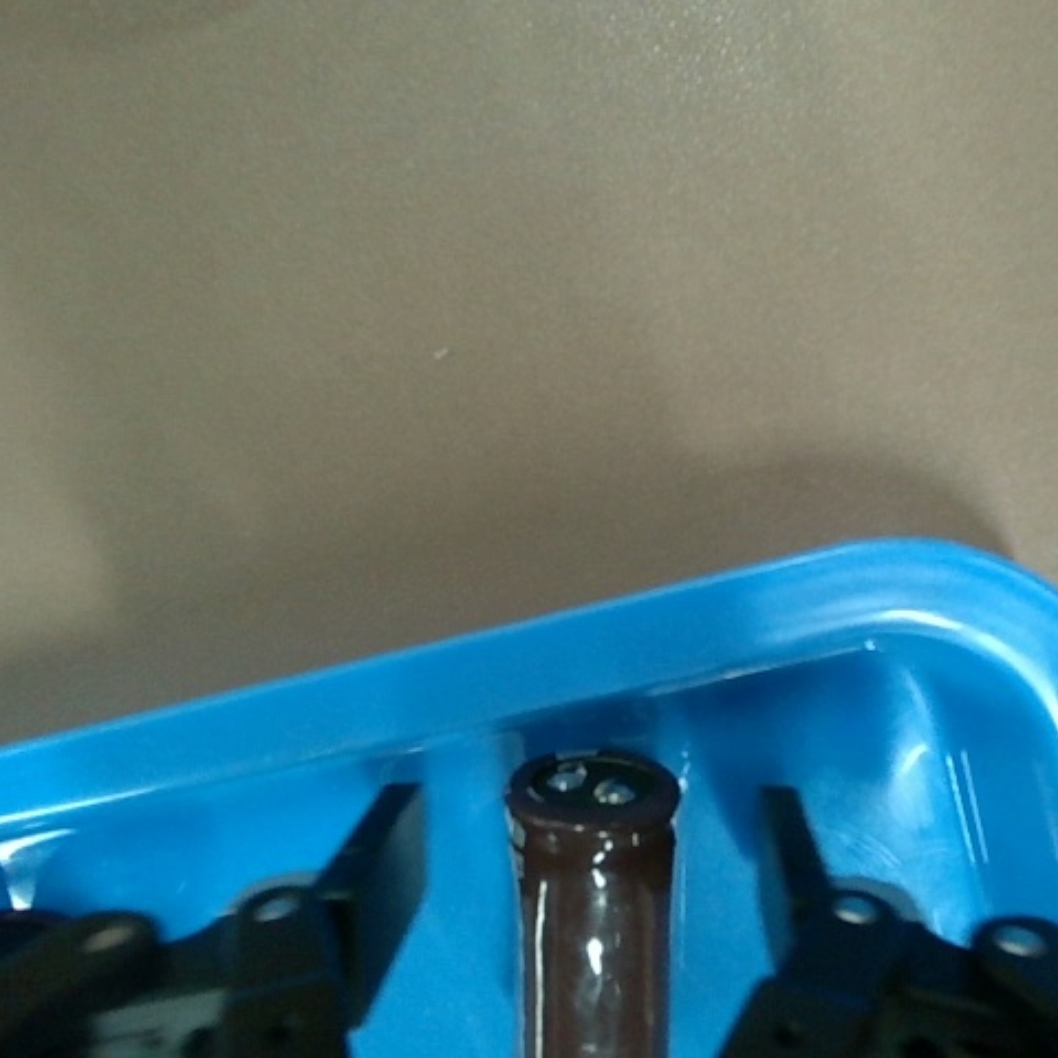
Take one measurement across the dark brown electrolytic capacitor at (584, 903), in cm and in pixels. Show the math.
True size ≈ 2.4 cm
Edge pixels: (521, 903), (671, 903)
Size in pixels = 671 - 521 = 150 px
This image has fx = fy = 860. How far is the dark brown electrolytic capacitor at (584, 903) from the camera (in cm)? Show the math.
Distance = focal length · true size / size in pixels = 860 · 2.4 / 150 = 13.8 cm
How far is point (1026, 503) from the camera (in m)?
0.144
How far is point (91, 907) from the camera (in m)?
0.172
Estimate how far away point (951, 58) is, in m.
0.135
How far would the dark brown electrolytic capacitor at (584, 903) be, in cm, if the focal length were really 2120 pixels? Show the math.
Distance = focal length · true size / size in pixels = 2120 · 2.4 / 150 = 33.9 cm
